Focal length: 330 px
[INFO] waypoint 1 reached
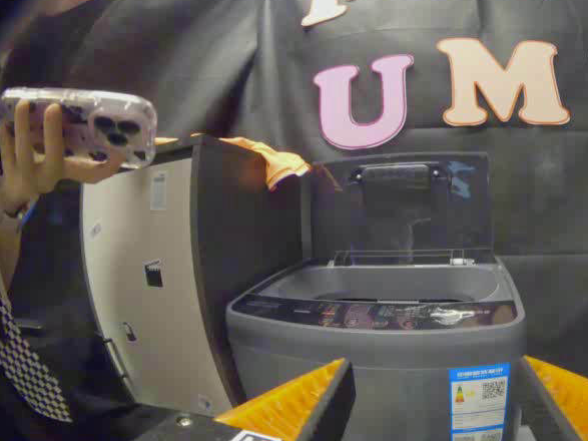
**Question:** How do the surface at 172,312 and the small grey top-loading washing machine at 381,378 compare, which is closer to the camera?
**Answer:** small grey top-loading washing machine at 381,378

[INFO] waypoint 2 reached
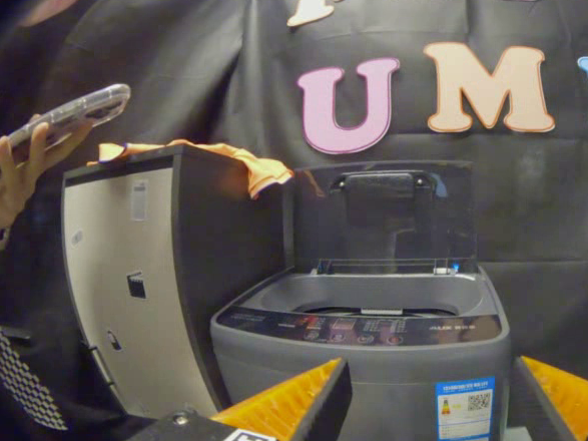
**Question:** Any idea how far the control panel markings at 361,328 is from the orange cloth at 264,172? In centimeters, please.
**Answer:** 31.6

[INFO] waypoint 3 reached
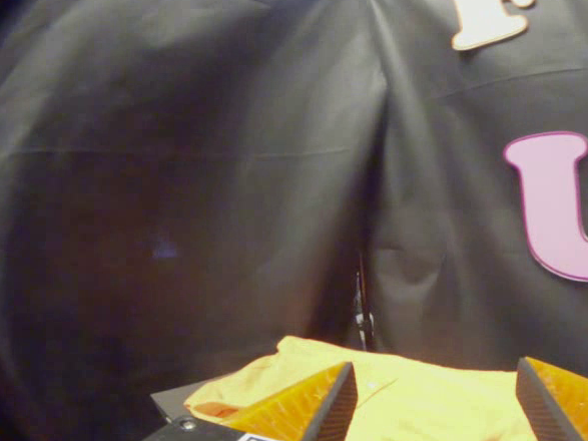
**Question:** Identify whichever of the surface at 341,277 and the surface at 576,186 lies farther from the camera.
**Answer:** surface at 341,277

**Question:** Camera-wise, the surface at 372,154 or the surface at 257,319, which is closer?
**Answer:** surface at 257,319

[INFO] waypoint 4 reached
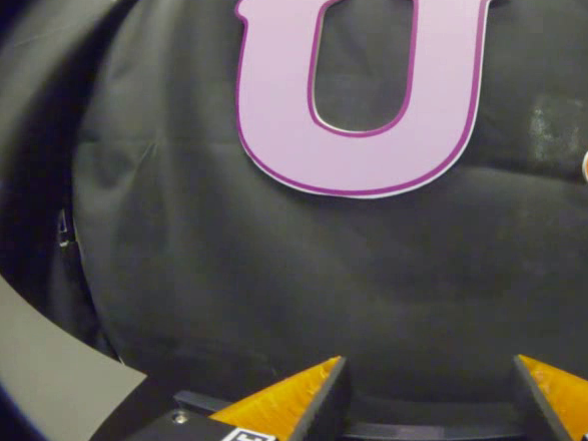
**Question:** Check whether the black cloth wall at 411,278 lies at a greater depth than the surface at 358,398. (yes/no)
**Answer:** no

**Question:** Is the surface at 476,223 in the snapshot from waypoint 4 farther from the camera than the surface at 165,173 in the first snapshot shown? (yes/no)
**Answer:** no

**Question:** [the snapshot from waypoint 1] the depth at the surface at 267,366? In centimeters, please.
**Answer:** 38.3

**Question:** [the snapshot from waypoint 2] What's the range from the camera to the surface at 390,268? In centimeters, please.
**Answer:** 56.9

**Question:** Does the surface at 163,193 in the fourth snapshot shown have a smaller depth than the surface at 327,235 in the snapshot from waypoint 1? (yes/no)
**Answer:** yes

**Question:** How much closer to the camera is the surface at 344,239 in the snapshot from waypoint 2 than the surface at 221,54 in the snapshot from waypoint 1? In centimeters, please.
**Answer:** 34.7

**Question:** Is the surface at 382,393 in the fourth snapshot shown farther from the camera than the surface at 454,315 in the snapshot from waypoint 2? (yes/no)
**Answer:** no

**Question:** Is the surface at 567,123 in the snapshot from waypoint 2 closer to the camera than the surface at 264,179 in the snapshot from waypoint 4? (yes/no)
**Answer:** no

